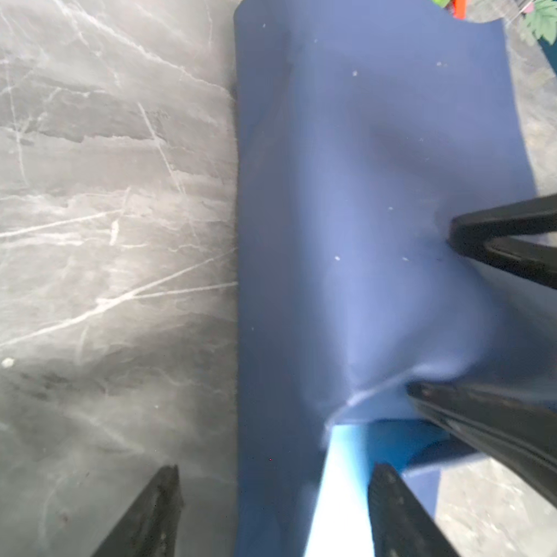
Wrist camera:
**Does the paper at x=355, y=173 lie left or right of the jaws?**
right

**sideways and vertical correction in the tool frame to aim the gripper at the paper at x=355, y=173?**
right 2.8 cm and up 6.0 cm

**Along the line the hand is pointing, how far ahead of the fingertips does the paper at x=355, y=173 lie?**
about 6.9 cm

